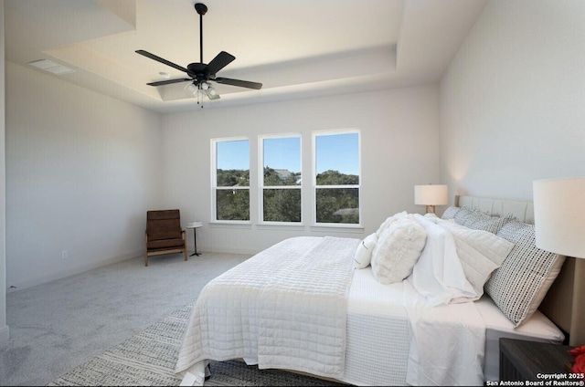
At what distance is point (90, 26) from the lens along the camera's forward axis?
246cm

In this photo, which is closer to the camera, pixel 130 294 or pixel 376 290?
pixel 376 290

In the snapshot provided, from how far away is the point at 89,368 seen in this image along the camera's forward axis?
5.81 feet

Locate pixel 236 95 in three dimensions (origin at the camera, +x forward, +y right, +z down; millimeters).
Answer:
(4340, -918, -1605)

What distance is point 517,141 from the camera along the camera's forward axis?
1.87 m

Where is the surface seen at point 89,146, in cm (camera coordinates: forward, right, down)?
(410, -314, -73)

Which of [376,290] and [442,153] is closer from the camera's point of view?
[376,290]

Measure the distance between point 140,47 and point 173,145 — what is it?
2.23m

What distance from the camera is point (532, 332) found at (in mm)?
1218

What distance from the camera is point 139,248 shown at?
4.94 metres

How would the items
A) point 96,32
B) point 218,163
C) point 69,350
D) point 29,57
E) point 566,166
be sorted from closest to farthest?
point 566,166, point 69,350, point 96,32, point 29,57, point 218,163

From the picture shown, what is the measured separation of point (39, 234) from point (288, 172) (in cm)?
362

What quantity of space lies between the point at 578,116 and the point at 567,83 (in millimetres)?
211

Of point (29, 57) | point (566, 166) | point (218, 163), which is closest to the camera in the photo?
point (566, 166)

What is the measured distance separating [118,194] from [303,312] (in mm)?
4393

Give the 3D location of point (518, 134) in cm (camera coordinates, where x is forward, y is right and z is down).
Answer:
(186, 158, -41)

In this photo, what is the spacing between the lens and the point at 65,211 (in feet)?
12.4

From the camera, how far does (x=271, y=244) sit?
15.7ft

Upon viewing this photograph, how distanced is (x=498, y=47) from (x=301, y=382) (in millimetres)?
2803

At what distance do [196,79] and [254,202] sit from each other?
8.56 ft

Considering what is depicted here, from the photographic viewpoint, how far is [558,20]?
146 cm

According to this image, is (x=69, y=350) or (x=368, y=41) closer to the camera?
(x=69, y=350)

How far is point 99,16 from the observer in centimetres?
233
